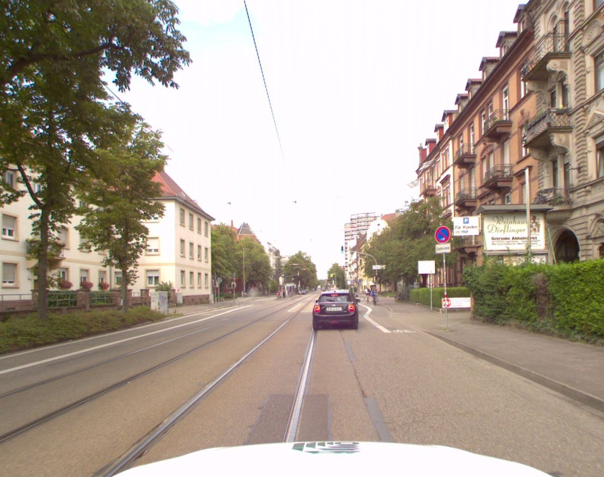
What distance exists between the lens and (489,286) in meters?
14.4

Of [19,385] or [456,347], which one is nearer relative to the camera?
[19,385]

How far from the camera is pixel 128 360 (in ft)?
30.2

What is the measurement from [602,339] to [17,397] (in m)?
11.3

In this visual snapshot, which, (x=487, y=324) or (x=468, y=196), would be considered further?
(x=468, y=196)

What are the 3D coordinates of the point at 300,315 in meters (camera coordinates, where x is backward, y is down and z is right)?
(-23.99, 4.59, -0.02)

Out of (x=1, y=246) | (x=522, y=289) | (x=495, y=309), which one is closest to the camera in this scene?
(x=522, y=289)

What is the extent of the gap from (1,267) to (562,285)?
1169 inches

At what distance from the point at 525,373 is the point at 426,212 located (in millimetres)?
29074

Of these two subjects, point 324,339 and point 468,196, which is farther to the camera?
point 468,196

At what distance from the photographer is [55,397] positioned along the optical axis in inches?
235

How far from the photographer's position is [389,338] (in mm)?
12022

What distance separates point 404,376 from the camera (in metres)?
6.75

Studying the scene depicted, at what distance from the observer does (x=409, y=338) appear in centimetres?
1231

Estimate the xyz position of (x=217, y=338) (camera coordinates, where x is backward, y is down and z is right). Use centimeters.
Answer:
(-1325, 326, -275)

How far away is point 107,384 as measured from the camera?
676 cm

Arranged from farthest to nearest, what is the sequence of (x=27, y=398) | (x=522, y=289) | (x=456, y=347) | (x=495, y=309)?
1. (x=495, y=309)
2. (x=522, y=289)
3. (x=456, y=347)
4. (x=27, y=398)

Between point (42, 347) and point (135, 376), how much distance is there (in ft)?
23.6

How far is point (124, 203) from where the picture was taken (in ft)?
67.8

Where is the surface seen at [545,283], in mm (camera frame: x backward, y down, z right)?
(-11085, 1262, 6848)

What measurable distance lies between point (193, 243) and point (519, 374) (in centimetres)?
4030

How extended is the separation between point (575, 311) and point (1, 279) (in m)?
29.9

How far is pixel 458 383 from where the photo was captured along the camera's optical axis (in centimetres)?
623
